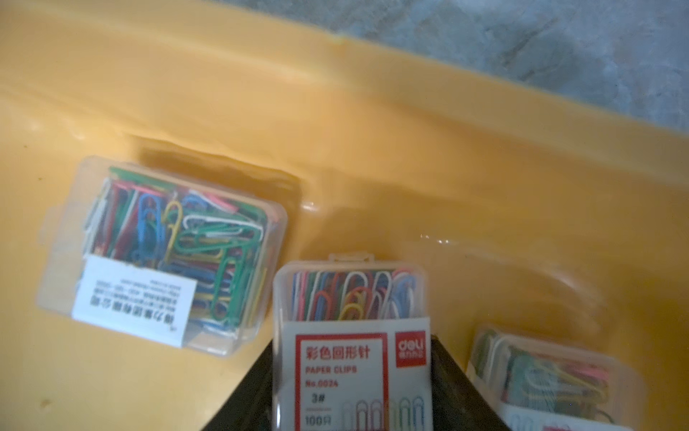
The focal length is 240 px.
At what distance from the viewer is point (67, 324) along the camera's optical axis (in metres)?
0.100

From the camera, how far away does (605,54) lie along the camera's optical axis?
10.9 cm

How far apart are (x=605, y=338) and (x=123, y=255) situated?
0.617 ft

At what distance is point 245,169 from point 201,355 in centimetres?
7.6

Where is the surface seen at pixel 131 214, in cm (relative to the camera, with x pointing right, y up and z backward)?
(-7.3, -0.1, -8.1)

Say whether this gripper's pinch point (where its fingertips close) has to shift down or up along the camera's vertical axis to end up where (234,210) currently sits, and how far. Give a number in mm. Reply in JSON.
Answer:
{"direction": "up", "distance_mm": 51}

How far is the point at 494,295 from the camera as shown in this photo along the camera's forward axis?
4.07 inches

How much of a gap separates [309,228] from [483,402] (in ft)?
0.246

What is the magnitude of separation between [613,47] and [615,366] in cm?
12.7

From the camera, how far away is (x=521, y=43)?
0.108 metres

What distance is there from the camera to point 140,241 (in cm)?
8.0

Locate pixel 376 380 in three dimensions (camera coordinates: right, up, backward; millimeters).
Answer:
(8, -47, -73)

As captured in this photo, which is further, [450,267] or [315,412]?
[450,267]

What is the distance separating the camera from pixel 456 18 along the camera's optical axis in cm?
10.7

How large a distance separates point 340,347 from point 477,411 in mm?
38

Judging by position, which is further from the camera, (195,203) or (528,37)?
(528,37)

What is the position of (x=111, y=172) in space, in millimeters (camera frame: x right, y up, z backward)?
(-80, 13, -81)

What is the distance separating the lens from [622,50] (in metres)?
0.110

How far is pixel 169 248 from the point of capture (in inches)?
3.16

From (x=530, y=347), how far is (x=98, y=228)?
0.506 feet

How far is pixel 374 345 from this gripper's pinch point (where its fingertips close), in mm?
25

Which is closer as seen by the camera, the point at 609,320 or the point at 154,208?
the point at 154,208

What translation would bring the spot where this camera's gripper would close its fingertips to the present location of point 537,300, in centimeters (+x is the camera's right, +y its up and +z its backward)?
(8.0, 1.6, -0.8)

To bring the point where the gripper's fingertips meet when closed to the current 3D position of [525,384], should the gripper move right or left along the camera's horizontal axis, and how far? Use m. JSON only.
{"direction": "right", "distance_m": 0.060}

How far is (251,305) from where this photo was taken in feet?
0.276
